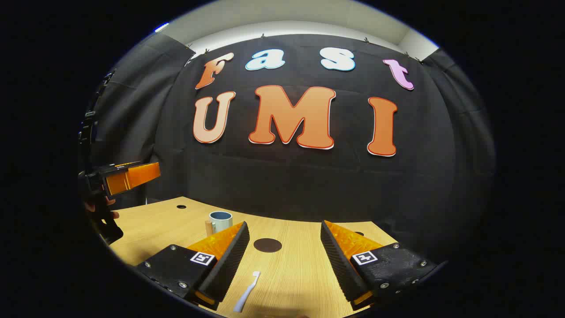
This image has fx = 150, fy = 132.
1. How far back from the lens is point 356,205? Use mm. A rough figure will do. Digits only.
564
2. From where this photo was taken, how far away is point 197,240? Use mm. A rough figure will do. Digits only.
347
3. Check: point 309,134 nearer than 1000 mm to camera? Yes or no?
yes
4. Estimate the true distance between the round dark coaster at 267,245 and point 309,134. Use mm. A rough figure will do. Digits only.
504
